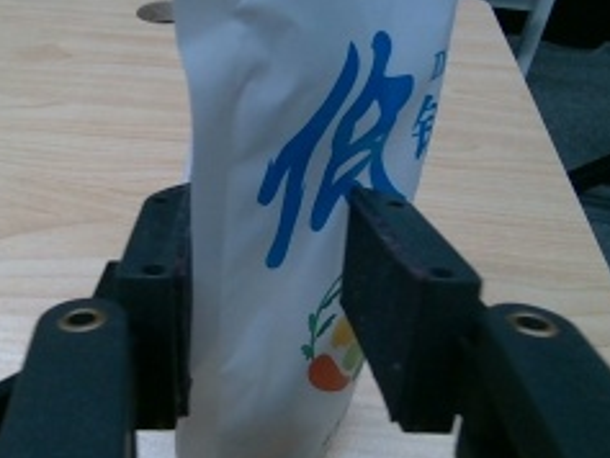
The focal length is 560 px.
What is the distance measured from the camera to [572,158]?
1502mm

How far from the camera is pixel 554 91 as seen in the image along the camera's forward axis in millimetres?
1759

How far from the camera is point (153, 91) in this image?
0.33 metres

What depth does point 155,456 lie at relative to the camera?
0.16 meters

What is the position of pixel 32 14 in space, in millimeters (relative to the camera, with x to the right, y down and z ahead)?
(-210, -166, 402)

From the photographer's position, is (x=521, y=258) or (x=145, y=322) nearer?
(x=145, y=322)

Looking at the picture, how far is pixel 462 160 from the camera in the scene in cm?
29.4

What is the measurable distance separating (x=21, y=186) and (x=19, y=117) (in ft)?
0.22

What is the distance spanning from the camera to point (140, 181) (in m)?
0.26

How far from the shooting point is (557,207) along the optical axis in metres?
0.27

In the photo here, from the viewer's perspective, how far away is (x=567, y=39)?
193.2 centimetres

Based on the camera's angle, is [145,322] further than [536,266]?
No

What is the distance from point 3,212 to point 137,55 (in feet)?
0.54

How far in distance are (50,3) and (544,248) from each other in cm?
39.3

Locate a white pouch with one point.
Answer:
[312, 96]

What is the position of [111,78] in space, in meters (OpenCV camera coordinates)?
(-0.120, -0.094, 0.333)

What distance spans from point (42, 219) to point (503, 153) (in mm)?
229

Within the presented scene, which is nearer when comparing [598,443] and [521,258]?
[598,443]
